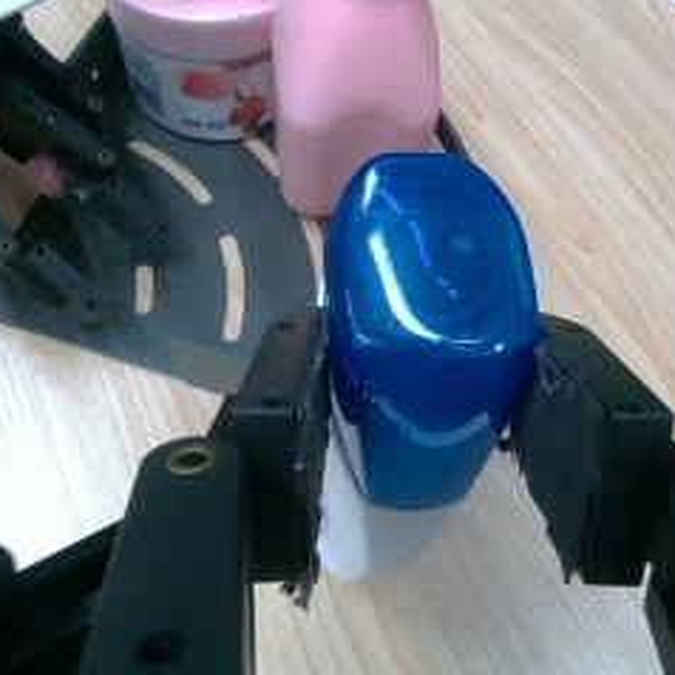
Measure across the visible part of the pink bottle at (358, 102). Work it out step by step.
Real span ≈ 6.2 cm
Edge pixels: (278, 106), (437, 99)
Apparent span = √((437 − 278)² + (106 − 99)²) = 159 px
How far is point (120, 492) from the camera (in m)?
0.23
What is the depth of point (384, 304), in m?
0.09
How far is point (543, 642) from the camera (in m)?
0.22
